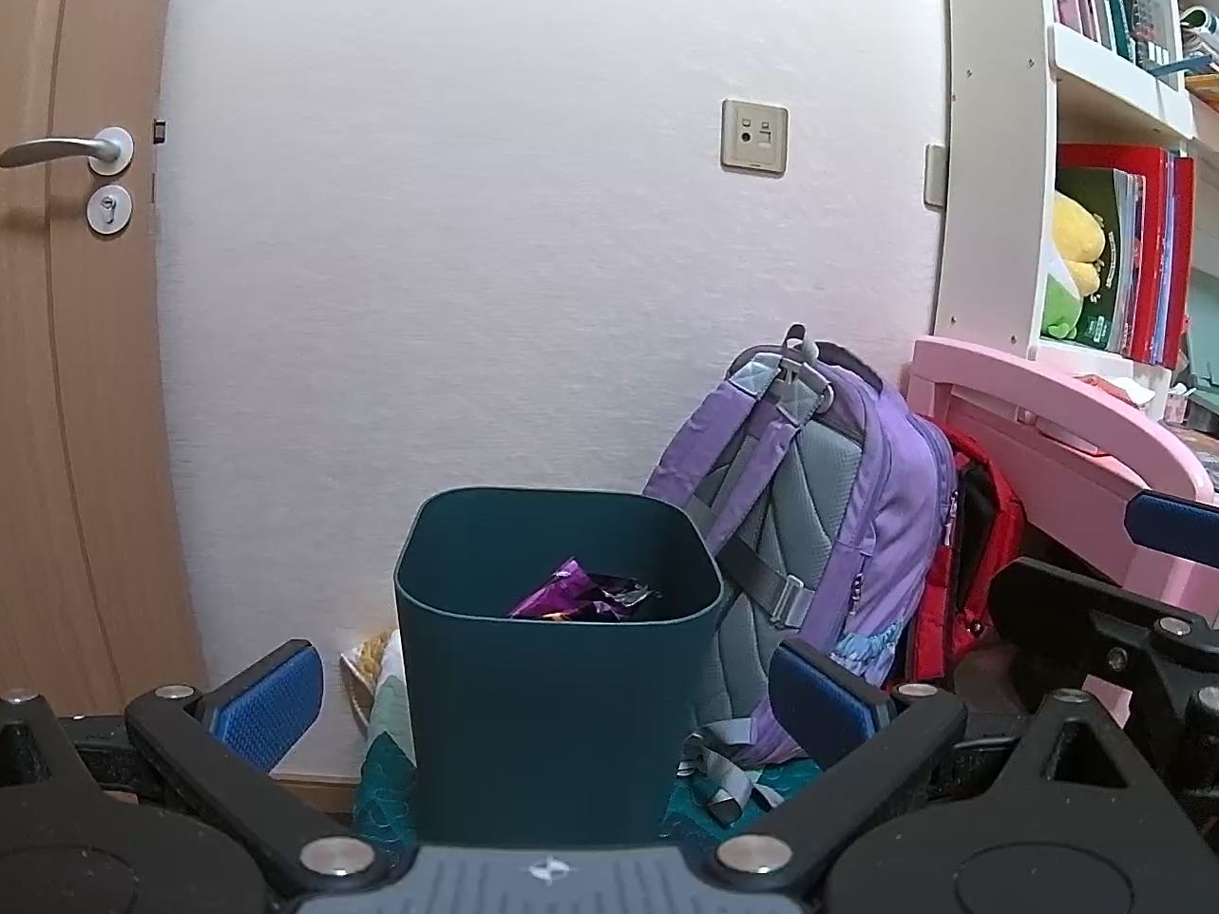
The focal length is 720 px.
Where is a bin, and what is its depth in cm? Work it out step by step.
Location: (551, 733)
Opposite edges: (405, 665), (699, 673)
Apparent size = sqrt((699 - 405)**2 + (673 - 665)**2) = 294 px
Real size ~ 19.4 cm
Depth = focal length * real size / apparent size = 720 * 19.4 / 294 = 47.5 cm
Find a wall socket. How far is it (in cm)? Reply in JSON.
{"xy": [752, 128], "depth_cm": 76.6}
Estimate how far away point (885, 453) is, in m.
0.579
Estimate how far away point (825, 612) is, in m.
0.611
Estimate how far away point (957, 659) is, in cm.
68.5
